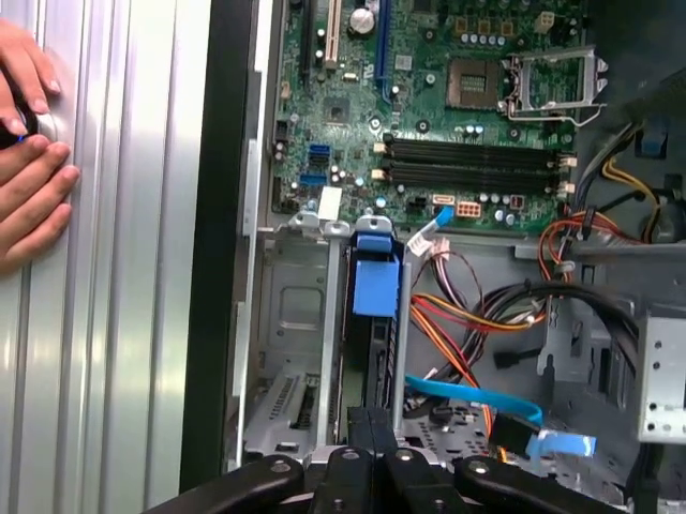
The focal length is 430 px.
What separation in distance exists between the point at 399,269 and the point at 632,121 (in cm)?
25.7

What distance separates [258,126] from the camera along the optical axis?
0.648ft

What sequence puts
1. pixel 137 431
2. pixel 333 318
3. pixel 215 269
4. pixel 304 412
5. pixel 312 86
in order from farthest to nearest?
pixel 137 431 > pixel 312 86 > pixel 304 412 > pixel 333 318 > pixel 215 269

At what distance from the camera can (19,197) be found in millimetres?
335

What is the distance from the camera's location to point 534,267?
14.12 inches

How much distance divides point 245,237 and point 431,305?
0.503ft

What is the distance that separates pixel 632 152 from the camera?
35.4cm

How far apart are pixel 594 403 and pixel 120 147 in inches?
16.77

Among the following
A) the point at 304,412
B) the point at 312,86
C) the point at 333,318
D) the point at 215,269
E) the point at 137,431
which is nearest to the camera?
the point at 215,269

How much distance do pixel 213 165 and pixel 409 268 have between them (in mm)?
107

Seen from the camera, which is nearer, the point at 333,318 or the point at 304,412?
the point at 333,318

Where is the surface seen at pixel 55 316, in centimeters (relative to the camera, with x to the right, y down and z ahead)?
(-25.2, 4.7, 36.8)

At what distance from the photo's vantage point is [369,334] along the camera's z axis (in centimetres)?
21.2

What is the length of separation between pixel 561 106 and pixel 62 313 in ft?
1.472

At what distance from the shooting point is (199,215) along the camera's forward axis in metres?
0.191

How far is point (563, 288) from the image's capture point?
0.961 feet

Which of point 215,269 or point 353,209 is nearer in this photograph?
point 215,269

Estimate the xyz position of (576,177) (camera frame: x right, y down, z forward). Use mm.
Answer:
(195, -72, 353)

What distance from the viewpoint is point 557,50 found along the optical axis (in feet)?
1.079

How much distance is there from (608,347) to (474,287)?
0.121 metres

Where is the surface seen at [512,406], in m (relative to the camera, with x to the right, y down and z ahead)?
(0.090, 0.077, 0.224)

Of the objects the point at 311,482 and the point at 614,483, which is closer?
the point at 311,482

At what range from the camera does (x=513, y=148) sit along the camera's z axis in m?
0.339
